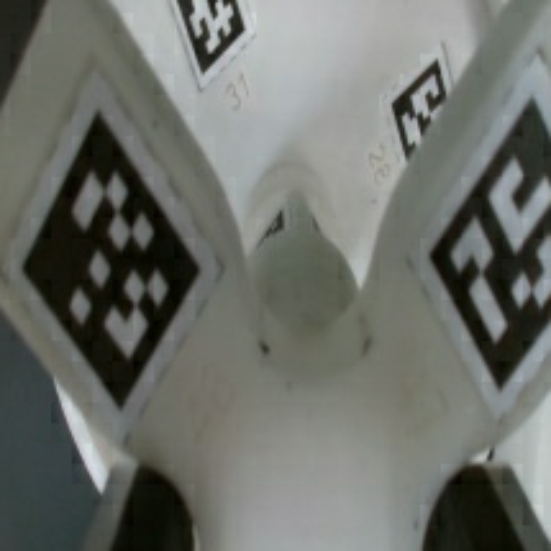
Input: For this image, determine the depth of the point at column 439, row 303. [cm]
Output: 6.3 centimetres
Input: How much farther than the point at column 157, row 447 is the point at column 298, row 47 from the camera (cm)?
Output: 8.8 centimetres
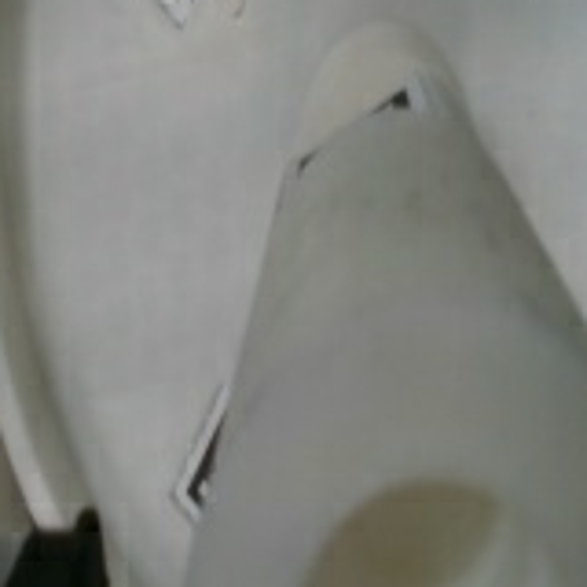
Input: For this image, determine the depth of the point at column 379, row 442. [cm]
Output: 4.3 centimetres
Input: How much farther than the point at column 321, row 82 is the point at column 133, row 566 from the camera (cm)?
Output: 3.3 centimetres
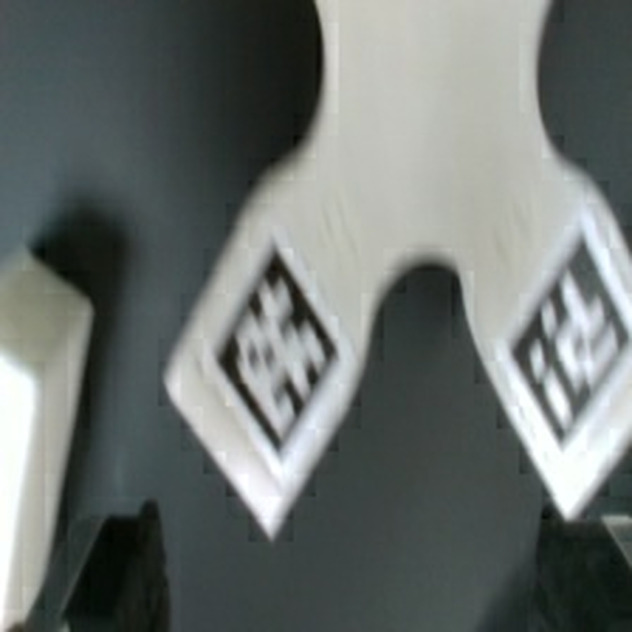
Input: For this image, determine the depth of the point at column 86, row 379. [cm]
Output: 14.2 centimetres
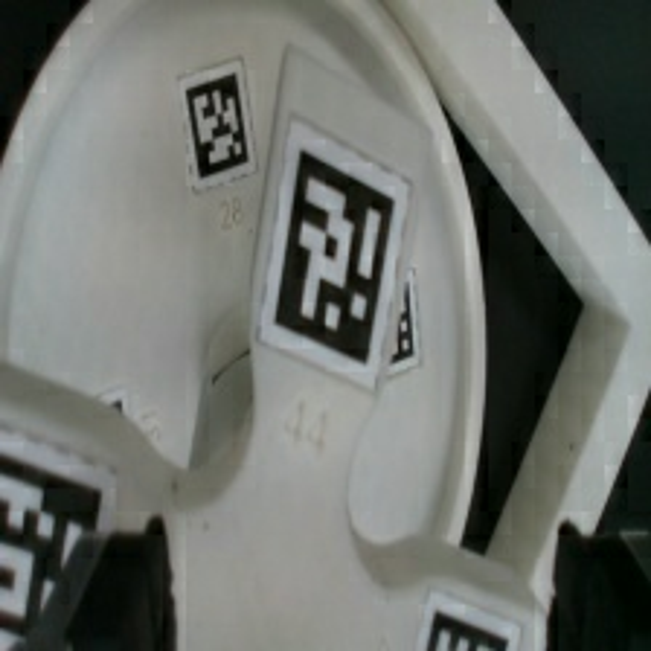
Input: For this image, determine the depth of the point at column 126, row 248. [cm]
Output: 18.1 centimetres
